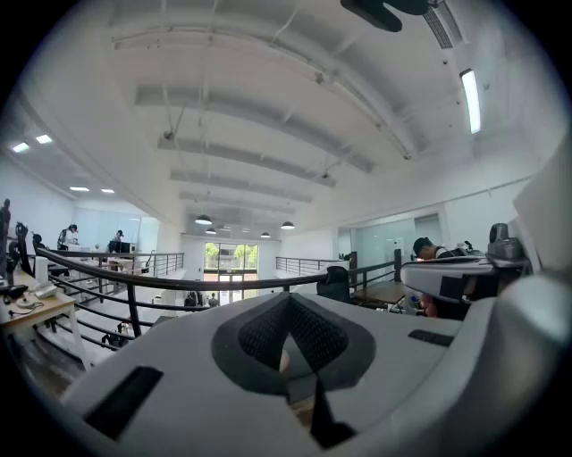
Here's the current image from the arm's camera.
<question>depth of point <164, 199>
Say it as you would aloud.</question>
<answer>three hundred forty-one centimetres</answer>
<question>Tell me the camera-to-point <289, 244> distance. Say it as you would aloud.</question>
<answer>seven hundred sixteen centimetres</answer>
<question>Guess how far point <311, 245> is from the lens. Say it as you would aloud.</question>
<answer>five hundred eighty-one centimetres</answer>
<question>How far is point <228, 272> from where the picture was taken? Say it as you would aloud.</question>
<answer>six hundred sixty-eight centimetres</answer>
